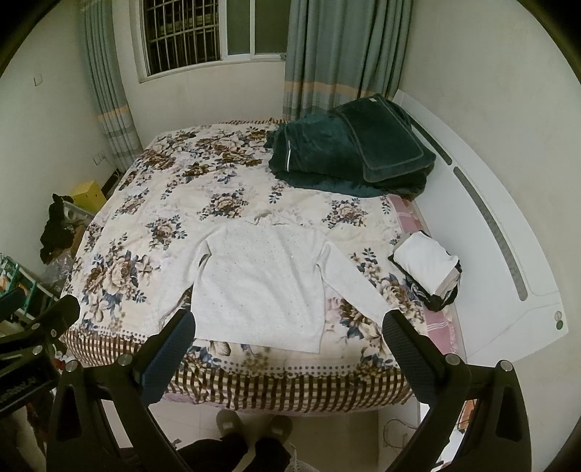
Which is nearest the camera out of point x=185, y=171 and point x=360, y=398?

Point x=360, y=398, by the look of it.

Estimate how far from the lens point x=405, y=222 is. I need it in inches.

Roughly 43.1 in.

Please report the distance between the lens and point x=222, y=262. I need it in inches.

34.6 in from the camera.

Give me the direct distance from point x=407, y=252 to point x=222, y=262. I need it in inches.

Straight line: 30.9 in.

